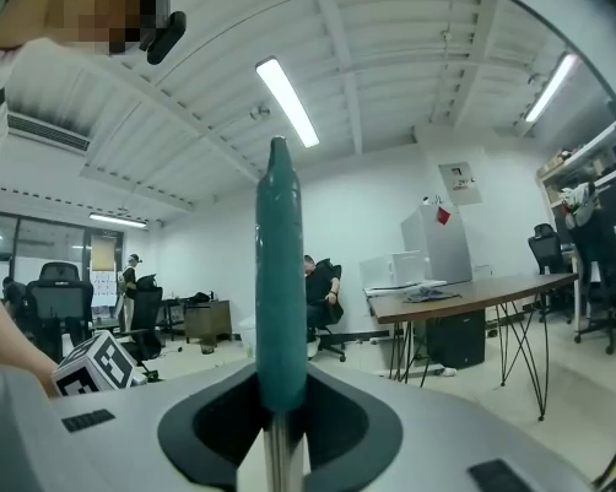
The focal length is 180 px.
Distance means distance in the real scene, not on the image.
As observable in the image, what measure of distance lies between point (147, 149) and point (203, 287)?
2.54 metres

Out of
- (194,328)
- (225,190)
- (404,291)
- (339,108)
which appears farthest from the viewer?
(225,190)

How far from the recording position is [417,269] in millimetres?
1313

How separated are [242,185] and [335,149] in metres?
1.76

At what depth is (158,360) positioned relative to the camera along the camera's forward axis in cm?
174.6

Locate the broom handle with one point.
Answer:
[279,287]

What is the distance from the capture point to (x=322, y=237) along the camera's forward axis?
263.8cm

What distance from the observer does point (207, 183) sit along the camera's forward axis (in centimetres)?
301.9

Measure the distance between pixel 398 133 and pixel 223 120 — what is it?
2420mm

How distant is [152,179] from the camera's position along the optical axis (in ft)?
8.03

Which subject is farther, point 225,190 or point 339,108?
point 225,190

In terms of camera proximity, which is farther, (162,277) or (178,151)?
(162,277)

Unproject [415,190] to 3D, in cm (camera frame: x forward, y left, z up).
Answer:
(234.9, -144.4, 75.7)

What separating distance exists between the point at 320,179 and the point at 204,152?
5.724ft

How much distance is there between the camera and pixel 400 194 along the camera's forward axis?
2.41 metres

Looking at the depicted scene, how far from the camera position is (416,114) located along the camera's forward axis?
2.17 m

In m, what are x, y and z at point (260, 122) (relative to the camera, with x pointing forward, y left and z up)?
(2.072, 0.544, 1.555)

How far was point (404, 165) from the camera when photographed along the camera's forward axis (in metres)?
2.45
